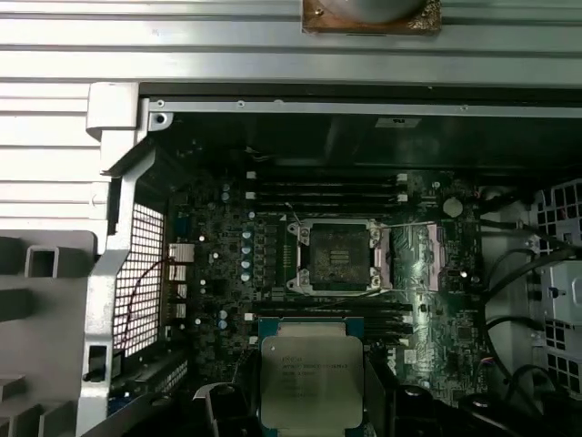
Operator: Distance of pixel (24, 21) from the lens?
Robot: 16.3 inches
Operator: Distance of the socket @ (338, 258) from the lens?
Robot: 14.1 inches
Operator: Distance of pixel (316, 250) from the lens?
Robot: 14.1 inches
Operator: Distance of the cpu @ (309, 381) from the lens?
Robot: 5.9 inches
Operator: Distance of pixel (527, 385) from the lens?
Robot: 13.9 inches
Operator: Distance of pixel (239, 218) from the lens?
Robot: 14.4 inches
